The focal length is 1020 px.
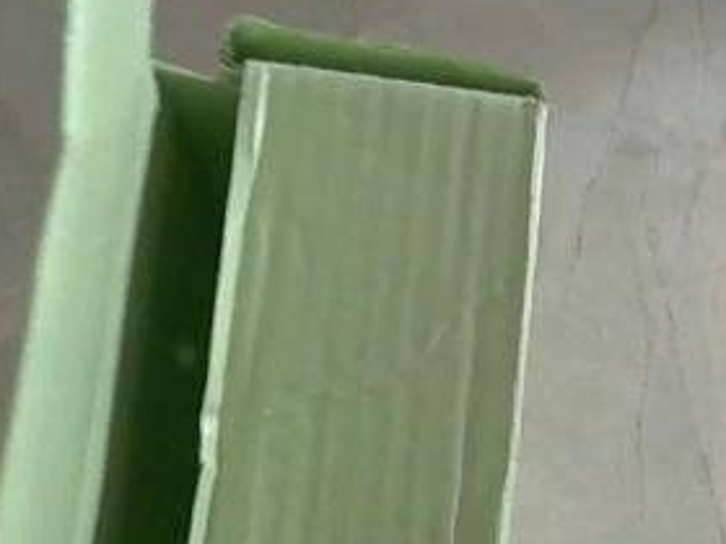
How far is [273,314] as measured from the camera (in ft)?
0.39

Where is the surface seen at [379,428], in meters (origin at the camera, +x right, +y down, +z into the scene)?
(0.002, 0.018, 0.117)

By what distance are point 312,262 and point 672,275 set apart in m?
0.13

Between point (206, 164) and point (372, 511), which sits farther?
point (206, 164)

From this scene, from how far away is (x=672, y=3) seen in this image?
0.817 feet

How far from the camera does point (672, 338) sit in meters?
0.23

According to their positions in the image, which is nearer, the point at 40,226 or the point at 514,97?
the point at 514,97

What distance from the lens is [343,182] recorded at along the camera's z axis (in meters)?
0.12

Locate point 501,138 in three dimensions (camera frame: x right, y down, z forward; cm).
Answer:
(1.7, -1.6, 12.7)

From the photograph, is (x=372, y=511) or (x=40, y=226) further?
(x=40, y=226)

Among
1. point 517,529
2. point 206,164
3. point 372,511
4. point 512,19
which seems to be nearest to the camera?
point 372,511

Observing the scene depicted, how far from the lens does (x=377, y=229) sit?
0.12 metres

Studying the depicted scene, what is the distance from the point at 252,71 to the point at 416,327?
3.8 centimetres

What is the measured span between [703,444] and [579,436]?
29mm

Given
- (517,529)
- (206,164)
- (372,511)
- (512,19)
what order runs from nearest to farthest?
(372,511) → (206,164) → (517,529) → (512,19)

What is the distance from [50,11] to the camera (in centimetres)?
23.3

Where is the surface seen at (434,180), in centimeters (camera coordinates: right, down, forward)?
(0.9, -1.1, 12.5)

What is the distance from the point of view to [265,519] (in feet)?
0.37

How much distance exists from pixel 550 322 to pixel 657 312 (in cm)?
2.5

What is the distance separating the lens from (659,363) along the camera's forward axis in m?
0.23

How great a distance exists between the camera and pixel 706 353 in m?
0.23

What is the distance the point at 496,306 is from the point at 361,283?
0.02 m
